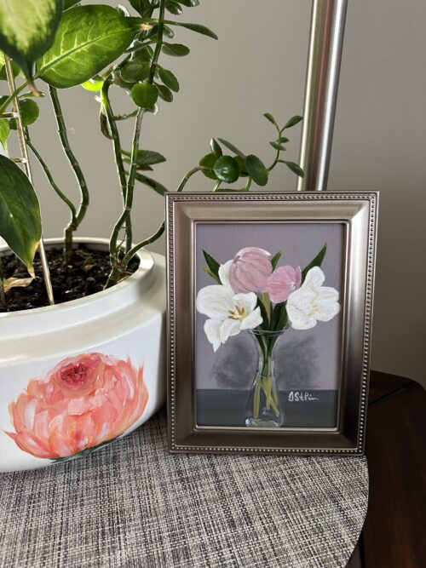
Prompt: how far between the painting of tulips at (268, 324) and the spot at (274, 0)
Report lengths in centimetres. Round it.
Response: Approx. 38 cm

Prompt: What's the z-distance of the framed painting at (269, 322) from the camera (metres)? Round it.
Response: Approx. 0.67 m

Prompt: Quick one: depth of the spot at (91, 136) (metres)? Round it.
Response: Approx. 0.95 m

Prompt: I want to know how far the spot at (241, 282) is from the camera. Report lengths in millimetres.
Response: Approx. 662 mm

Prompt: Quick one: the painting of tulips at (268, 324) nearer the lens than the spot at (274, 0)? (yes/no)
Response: Yes

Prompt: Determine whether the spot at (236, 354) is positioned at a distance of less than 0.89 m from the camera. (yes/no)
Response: Yes

